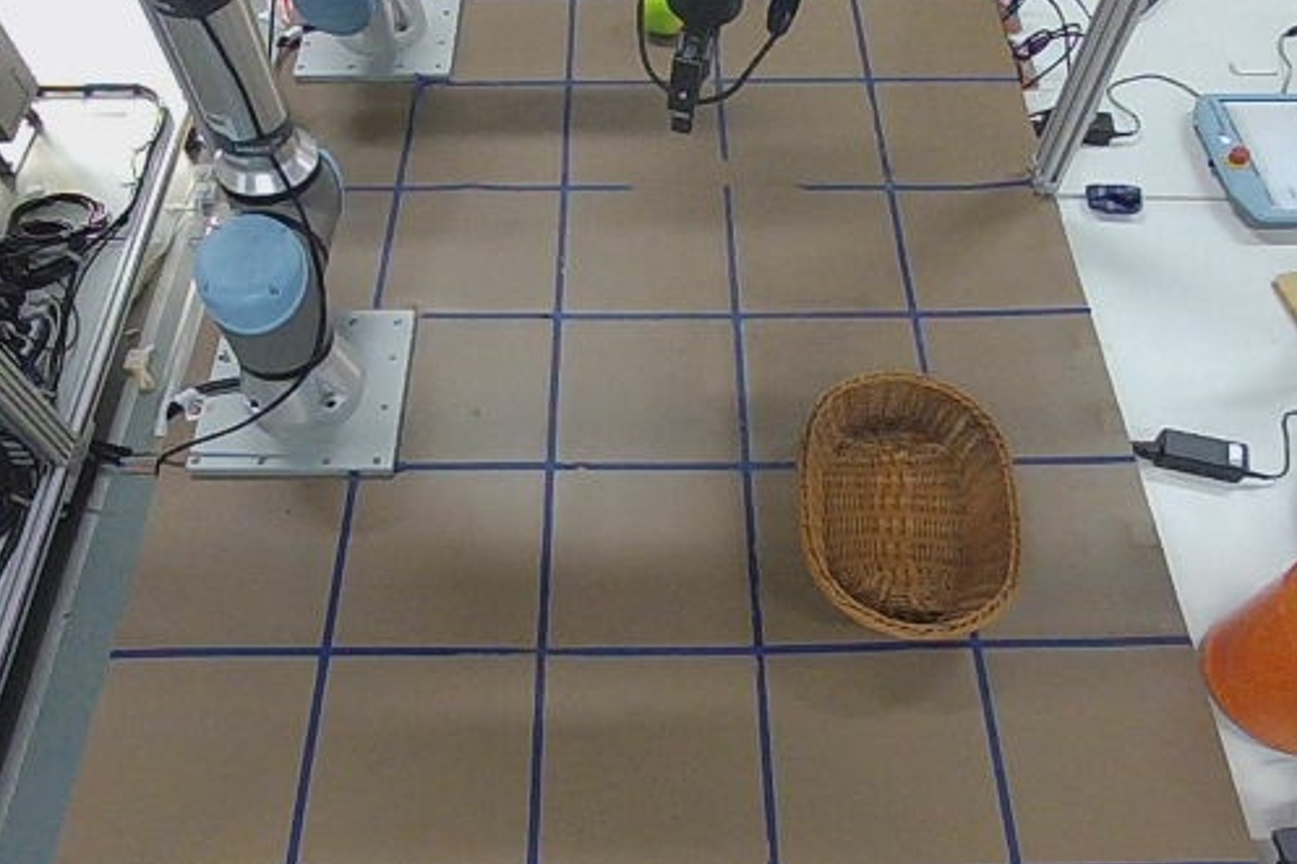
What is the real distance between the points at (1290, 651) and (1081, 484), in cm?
28.8
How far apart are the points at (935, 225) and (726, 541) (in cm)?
60.7
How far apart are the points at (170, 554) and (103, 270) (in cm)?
143.8
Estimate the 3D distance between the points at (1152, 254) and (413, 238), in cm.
109.8
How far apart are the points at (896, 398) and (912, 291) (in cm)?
22.6
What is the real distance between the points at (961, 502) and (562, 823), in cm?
58.2
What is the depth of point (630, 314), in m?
1.304
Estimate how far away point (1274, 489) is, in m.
1.253
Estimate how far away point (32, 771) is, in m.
1.817
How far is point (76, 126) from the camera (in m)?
2.443
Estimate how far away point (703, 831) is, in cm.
96.8
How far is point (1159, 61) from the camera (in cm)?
169.0
